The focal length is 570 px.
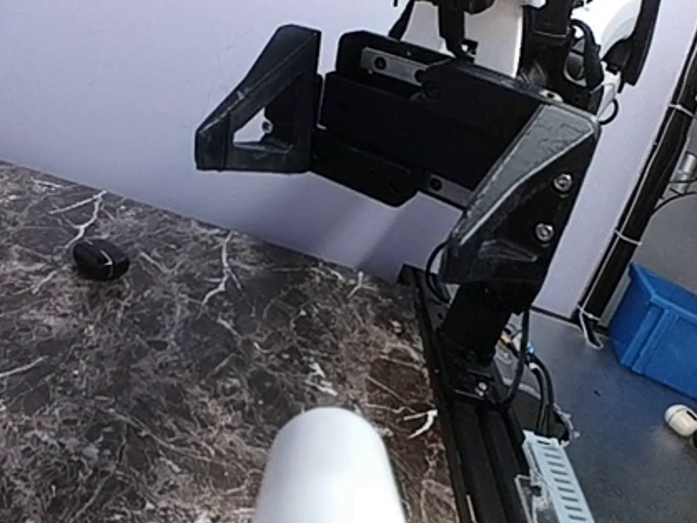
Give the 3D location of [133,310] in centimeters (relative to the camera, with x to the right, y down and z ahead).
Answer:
(-18.1, 4.1, 45.9)

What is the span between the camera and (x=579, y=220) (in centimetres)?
77.7

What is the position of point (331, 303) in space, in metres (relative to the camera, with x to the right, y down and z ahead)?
(-0.018, 0.045, 0.604)

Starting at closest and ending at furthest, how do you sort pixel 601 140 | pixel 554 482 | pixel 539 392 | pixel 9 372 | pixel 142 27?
pixel 9 372 < pixel 554 482 < pixel 539 392 < pixel 142 27 < pixel 601 140

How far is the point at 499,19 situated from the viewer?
0.236 metres

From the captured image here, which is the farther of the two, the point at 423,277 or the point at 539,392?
the point at 423,277

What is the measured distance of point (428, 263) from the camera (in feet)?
2.413

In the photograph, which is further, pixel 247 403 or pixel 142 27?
pixel 142 27

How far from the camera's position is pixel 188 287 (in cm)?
52.9

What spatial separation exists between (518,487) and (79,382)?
13.24 inches

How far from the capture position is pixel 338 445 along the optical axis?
9.7 centimetres

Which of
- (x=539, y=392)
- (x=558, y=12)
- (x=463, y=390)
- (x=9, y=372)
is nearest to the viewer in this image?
(x=558, y=12)

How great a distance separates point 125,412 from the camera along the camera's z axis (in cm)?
34.6

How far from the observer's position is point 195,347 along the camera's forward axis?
44.4 centimetres

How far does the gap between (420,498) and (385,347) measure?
7.99 inches

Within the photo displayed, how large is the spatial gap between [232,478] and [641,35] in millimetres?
517

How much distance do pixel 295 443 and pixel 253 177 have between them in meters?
0.673

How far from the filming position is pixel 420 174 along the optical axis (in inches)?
9.42

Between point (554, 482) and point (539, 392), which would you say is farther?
point (539, 392)

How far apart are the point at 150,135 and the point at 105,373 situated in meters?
0.446

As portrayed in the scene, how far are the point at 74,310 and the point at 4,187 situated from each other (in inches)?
10.75

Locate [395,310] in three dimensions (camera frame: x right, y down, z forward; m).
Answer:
(0.053, 0.055, 0.642)

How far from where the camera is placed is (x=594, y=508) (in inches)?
16.19
